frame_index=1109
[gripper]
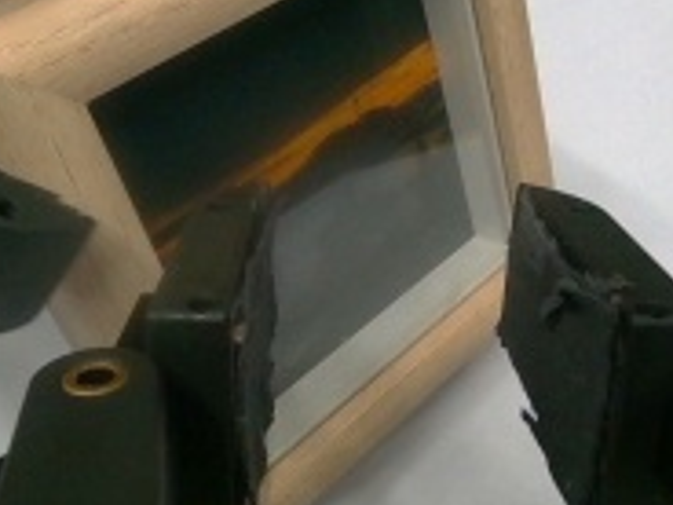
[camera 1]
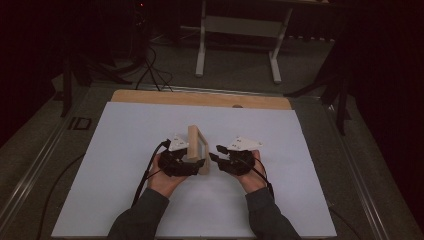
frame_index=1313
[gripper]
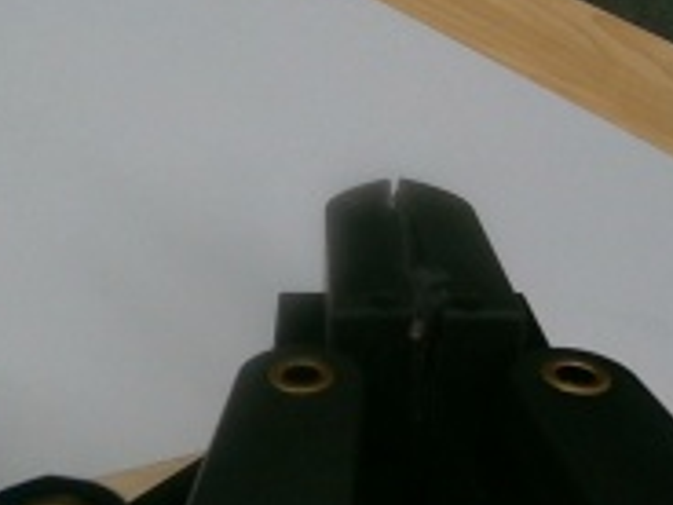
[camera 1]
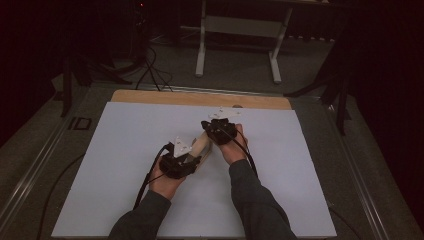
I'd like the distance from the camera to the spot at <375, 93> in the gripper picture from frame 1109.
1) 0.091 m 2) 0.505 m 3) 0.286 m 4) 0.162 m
4) 0.162 m
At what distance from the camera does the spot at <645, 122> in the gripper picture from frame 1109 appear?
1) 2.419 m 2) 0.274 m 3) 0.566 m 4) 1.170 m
2) 0.274 m
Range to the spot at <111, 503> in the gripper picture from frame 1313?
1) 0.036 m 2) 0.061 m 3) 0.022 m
2) 0.061 m
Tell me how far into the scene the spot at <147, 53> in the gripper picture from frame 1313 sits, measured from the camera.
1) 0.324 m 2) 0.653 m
1) 0.324 m
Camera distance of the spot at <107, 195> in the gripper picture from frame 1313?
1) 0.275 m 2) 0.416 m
1) 0.275 m
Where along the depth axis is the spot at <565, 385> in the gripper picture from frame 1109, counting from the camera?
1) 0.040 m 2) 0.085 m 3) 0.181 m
2) 0.085 m
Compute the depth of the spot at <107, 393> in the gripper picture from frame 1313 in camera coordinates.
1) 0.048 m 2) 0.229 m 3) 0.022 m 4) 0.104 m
2) 0.229 m
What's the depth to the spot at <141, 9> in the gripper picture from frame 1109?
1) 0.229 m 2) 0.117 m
2) 0.117 m
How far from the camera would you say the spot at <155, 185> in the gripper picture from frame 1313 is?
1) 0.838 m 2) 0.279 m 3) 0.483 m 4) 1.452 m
2) 0.279 m
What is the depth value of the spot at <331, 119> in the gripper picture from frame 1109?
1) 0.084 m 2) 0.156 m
2) 0.156 m
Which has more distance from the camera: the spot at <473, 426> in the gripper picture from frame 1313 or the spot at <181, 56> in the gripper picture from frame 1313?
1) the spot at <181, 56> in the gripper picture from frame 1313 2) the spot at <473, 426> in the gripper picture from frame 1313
1) the spot at <181, 56> in the gripper picture from frame 1313
